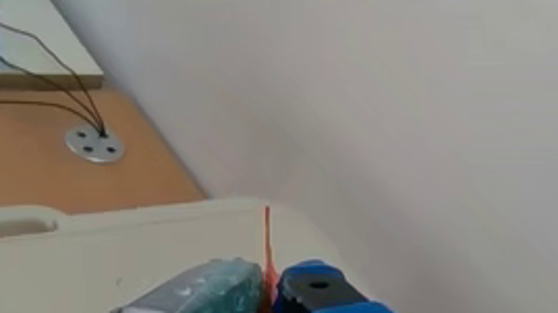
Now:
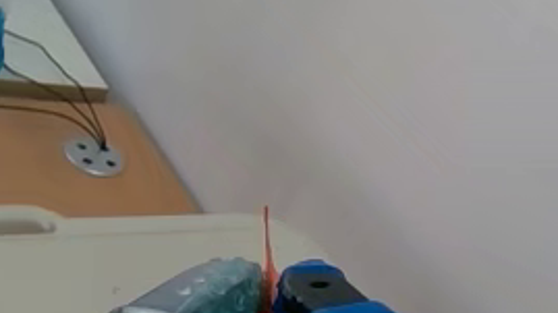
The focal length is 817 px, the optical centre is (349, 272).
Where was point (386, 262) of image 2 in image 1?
[382, 234]
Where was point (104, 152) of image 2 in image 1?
[104, 139]
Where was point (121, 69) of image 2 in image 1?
[115, 55]
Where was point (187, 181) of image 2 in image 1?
[187, 163]
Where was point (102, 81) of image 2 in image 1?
[97, 68]
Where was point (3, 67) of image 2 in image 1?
out of view
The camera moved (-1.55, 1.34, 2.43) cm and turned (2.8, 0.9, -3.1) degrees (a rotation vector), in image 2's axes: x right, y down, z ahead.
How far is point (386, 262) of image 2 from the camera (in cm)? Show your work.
In image 1: (382, 234)
Lens distortion: small
Corrected for the turn = (382, 234) rotated by (-2.8, -0.9, 3.1) degrees = (370, 275)
Shift in x = 370 − 386 = -16 px
Pixels from centre = 370 − 349 = 21 px
Depth = (focal length × move right − pixels from centre × move ahead) ÷ shift = (817 × (-1.55) − 21 × 2.43) ÷ (-16) = (-1266.35 − 51.03) ÷ (-16) = -1317.38 ÷ (-16) = 82.3 cm
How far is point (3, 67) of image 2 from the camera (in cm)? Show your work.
In image 1: out of view, so can't triangulate
Depth ≈ 104.1 cm
